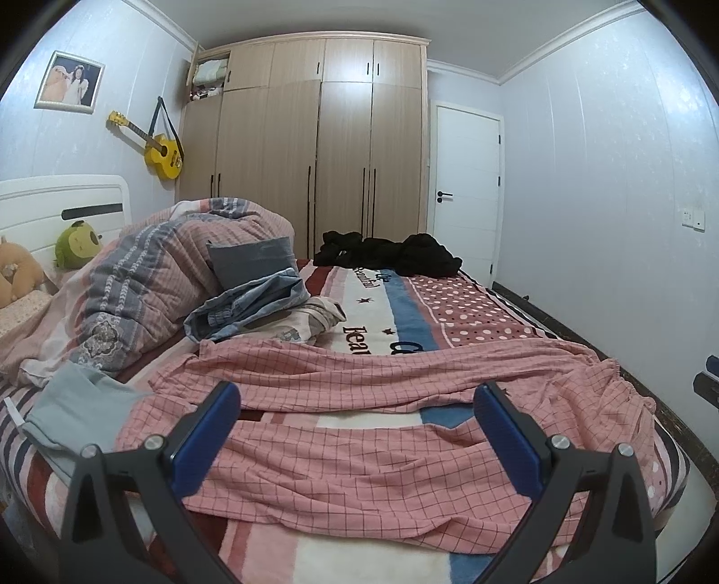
Relative to the camera, pixel [548, 267] sits at a depth of 191.2 cm.
The depth of pixel [503, 493] is 20.9 cm.
Between pixel [548, 267] and pixel [323, 80], the distance is 240.7 cm.
In the depth comparison of pixel [323, 80] and pixel [411, 246], the closer one is pixel [411, 246].
Of the pair pixel [365, 347] and pixel [525, 223], the one farther out is pixel [525, 223].
From the lens, pixel [487, 483] is about 22.3 cm away.
